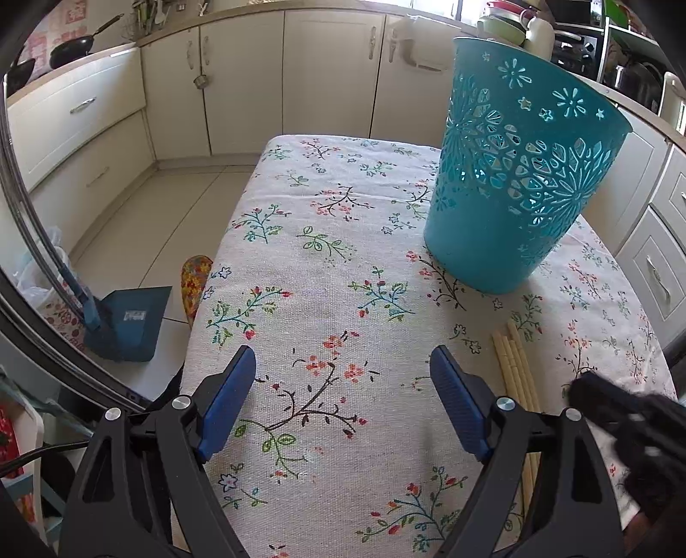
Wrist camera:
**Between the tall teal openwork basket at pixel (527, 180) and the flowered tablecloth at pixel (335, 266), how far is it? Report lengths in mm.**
~131 mm.

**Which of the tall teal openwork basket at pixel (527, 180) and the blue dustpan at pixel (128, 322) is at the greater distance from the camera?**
The blue dustpan.

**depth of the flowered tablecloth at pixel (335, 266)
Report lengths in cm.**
~17.7 cm.

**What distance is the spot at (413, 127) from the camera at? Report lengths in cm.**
~92.1 cm.

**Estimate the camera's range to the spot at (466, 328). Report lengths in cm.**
~15.4 cm.

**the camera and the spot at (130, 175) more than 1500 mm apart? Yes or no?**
No.

